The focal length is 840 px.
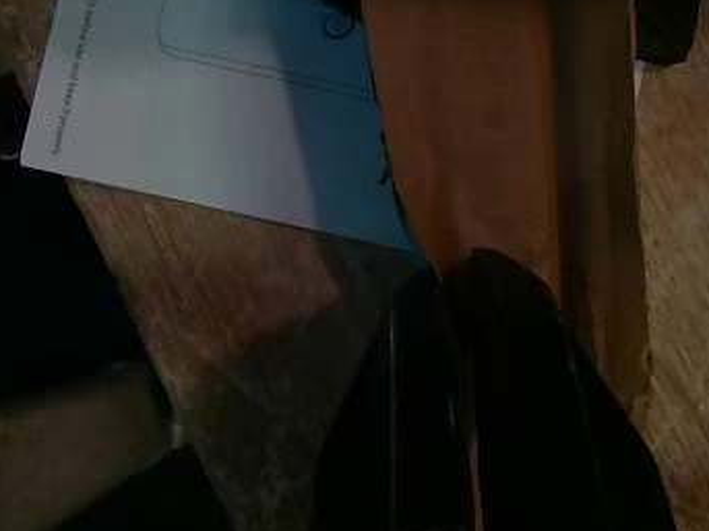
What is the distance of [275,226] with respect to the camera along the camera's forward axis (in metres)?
0.148

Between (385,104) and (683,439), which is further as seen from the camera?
(683,439)

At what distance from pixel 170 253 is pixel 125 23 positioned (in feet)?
0.131

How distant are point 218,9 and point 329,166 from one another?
3.2 centimetres

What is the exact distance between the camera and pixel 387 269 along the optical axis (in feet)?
0.483

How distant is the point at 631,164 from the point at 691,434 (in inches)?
2.51

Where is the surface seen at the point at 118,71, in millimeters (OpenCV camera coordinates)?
(-38, -32, 136)

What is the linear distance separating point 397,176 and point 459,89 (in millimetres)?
15

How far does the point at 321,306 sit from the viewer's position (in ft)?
0.492

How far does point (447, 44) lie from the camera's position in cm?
11.3

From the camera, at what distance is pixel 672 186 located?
0.146 m

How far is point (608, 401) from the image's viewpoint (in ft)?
0.277

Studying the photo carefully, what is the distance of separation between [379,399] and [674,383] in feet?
0.286

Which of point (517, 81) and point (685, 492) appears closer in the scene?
point (517, 81)

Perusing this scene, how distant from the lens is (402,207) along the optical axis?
115mm

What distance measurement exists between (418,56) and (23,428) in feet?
1.235

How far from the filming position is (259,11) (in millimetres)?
133

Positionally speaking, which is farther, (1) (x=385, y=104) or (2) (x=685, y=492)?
(2) (x=685, y=492)

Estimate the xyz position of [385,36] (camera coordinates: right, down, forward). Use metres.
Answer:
(0.004, -0.031, 0.113)

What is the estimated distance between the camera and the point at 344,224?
14.8 centimetres

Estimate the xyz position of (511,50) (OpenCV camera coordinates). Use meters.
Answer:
(0.022, -0.030, 0.113)
